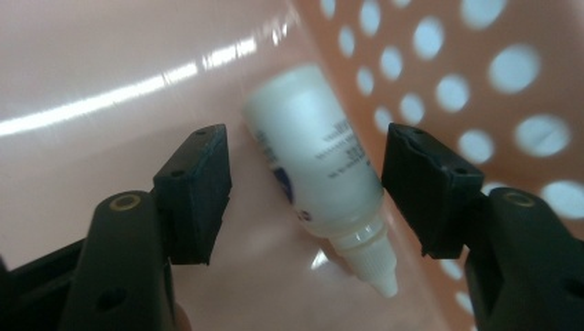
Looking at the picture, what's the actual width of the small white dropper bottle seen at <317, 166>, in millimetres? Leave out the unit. 29
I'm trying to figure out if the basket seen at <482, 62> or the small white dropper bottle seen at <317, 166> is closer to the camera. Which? basket
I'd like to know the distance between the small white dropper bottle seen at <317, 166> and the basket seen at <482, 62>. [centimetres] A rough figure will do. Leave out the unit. 5
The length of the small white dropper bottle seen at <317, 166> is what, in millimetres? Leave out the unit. 82
